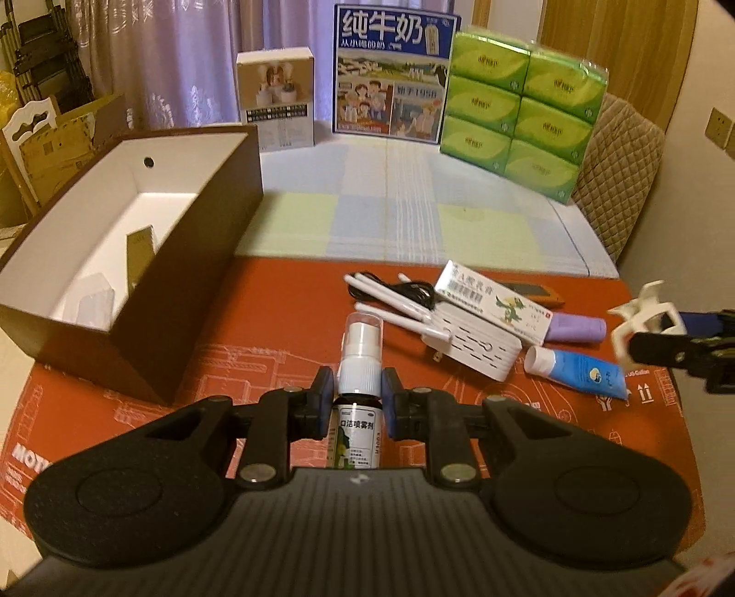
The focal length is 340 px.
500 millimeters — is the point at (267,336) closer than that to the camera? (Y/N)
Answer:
Y
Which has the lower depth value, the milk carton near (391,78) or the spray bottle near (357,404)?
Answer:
the spray bottle
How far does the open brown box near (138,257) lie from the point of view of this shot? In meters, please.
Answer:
approximately 0.309 meters
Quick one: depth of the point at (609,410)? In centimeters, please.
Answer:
approximately 27.5 centimeters
